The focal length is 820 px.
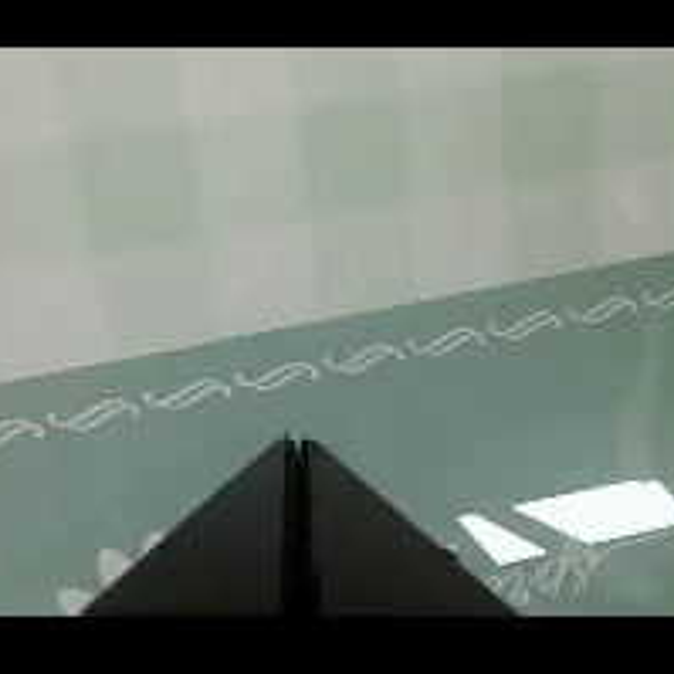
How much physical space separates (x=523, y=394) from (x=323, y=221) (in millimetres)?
116

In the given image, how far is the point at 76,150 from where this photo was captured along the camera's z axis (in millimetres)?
275

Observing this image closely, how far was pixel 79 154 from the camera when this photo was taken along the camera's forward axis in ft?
0.906

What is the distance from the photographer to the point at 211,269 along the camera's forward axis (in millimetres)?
299

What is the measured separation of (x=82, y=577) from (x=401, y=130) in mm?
211

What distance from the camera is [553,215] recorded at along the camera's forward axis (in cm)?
33.1

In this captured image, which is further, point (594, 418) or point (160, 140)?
point (594, 418)

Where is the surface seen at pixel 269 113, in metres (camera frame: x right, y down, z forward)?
(-0.024, -0.080, 0.290)

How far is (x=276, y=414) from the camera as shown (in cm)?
32.0

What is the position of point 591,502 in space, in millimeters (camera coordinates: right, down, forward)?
(115, 75, 370)

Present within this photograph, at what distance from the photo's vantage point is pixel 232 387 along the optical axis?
313 millimetres

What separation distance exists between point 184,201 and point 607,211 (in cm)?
17.2

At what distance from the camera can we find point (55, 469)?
30.2 centimetres

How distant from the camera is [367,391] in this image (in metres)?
0.329

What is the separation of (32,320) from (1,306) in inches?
0.44

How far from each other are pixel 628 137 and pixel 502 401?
0.118 meters

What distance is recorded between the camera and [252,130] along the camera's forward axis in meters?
0.290

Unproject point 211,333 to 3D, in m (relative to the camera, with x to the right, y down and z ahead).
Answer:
(-0.047, -0.001, 0.305)

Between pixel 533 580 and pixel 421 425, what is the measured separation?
0.099m
